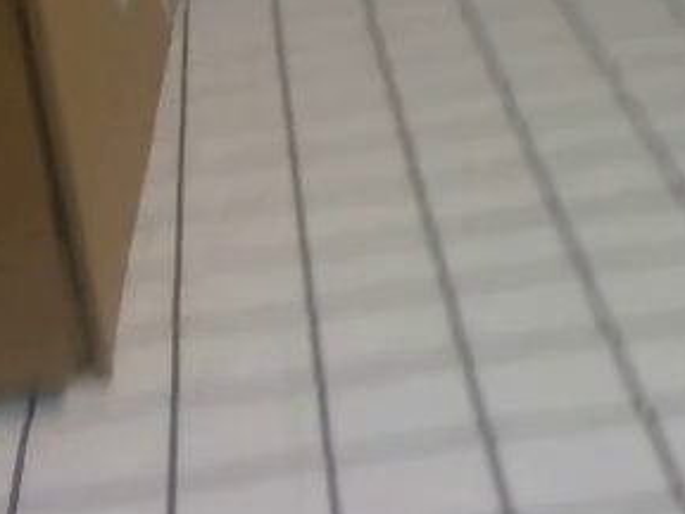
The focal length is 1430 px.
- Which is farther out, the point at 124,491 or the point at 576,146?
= point at 576,146
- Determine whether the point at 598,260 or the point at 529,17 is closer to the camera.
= point at 598,260
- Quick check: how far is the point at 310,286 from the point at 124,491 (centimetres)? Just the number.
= 12.3
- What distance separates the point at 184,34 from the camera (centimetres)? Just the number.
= 76.2
